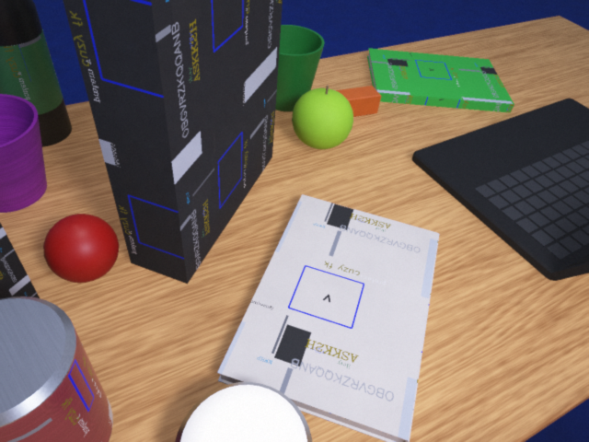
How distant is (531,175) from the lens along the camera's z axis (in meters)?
0.534

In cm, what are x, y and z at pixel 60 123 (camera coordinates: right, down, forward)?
(-25.6, -10.6, 51.5)

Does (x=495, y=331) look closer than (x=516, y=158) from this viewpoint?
Yes

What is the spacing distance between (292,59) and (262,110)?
0.122 meters

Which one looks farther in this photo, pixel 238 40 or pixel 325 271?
pixel 325 271

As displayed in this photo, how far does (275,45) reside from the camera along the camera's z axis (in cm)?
43.2

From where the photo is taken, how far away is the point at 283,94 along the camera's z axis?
583 mm

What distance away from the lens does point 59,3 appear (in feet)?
7.472

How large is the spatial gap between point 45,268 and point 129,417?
16.0 cm

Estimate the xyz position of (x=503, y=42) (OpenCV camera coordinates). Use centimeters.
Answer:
(36.0, -30.6, 81.1)

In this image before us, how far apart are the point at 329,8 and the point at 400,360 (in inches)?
97.74

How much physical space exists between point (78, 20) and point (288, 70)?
321mm

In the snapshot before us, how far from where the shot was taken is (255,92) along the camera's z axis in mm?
419

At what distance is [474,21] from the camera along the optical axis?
8.384 ft

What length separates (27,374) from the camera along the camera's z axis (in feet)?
0.751

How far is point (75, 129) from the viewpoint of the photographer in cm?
54.3

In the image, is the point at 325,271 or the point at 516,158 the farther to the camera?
the point at 516,158
